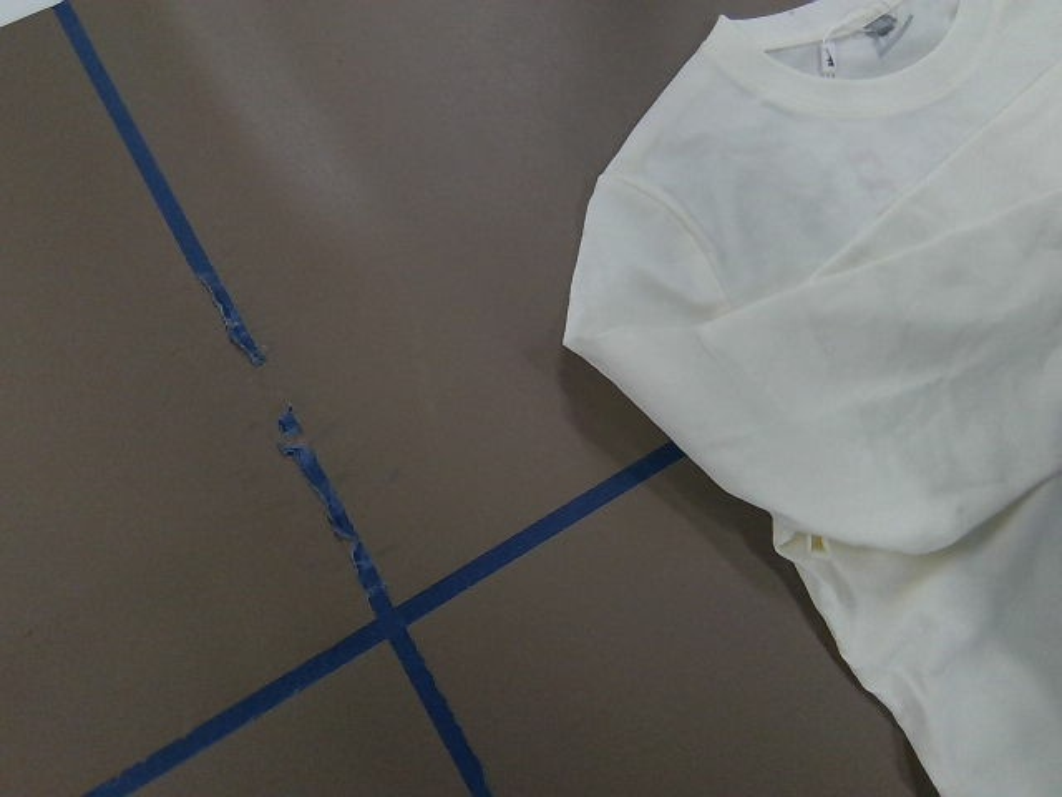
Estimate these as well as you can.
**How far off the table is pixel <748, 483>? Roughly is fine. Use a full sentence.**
Pixel <748, 483> is 18 mm above the table.

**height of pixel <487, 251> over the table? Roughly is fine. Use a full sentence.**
Pixel <487, 251> is 0 mm above the table.

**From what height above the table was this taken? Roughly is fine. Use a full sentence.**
The camera is 373 mm above the table.

